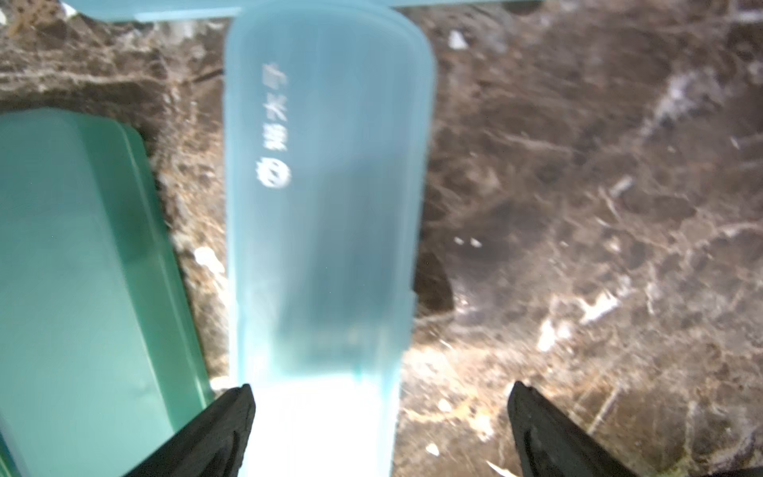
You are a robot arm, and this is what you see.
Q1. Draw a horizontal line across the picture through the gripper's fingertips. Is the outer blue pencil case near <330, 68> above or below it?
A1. In the picture, the outer blue pencil case near <330, 68> is above the gripper's fingertips.

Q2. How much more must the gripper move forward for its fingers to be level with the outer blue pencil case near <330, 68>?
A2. Only counting the approach direction, the outer blue pencil case near <330, 68> is forward of the fingertip plane by 6.4 cm.

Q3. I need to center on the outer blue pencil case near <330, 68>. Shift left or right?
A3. Horizontally, the outer blue pencil case near <330, 68> is offset from the gripper to the left.

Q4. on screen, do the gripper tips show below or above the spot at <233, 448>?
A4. In the picture, the gripper tips are above the spot at <233, 448>.

